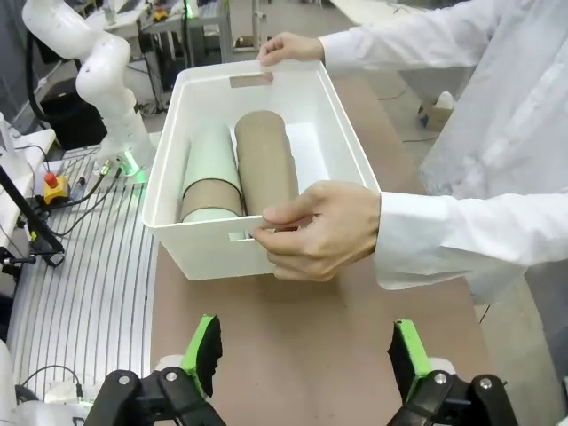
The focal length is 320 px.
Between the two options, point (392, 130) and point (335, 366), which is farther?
point (392, 130)

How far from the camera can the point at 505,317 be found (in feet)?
4.557

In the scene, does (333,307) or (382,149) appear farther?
(382,149)

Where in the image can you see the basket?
(205,254)

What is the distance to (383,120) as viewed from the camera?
0.860 meters

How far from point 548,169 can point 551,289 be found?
1.733m

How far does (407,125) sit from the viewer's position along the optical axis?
227.5 centimetres

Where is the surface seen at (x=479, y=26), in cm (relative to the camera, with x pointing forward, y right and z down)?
(43.1, 36.8, -37.3)

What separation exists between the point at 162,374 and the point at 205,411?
0.068 feet

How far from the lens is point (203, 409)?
0.078 metres

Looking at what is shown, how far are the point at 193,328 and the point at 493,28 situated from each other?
2.565 ft

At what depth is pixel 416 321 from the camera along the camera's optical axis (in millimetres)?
519

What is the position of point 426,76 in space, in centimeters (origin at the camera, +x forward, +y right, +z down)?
(276.5, 145.3, -150.3)

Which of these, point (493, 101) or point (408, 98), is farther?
point (408, 98)

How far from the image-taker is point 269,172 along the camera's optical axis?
406 millimetres

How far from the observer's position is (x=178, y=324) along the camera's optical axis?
1.693ft

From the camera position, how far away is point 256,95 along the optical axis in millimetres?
570

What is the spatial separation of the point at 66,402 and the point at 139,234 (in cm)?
47.4
